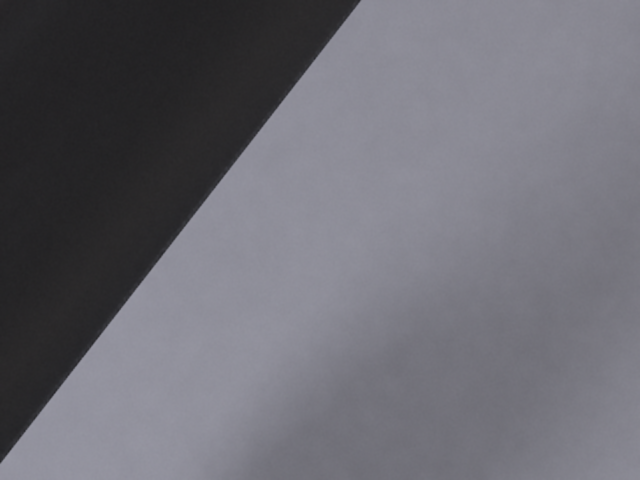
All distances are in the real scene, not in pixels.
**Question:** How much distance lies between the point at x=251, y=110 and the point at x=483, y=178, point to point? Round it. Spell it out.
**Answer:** fifty-two centimetres

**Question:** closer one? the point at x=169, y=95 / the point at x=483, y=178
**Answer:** the point at x=169, y=95

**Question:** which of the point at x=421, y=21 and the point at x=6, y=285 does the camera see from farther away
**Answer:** the point at x=421, y=21

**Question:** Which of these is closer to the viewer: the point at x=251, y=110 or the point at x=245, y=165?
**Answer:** the point at x=251, y=110

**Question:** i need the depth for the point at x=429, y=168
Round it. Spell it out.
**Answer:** ninety-seven centimetres

